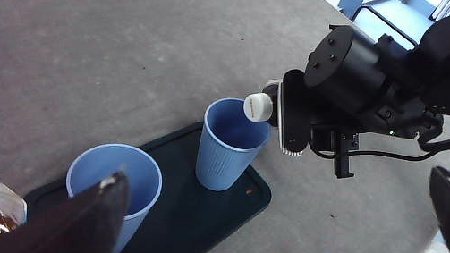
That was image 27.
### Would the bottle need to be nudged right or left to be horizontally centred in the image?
right

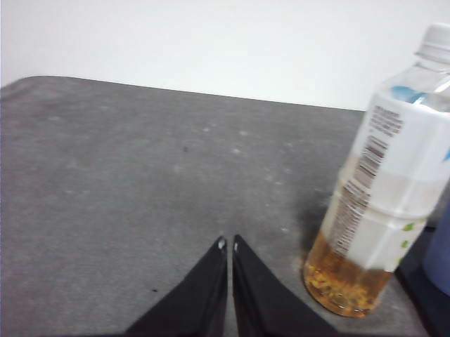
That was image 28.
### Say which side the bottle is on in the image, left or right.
right

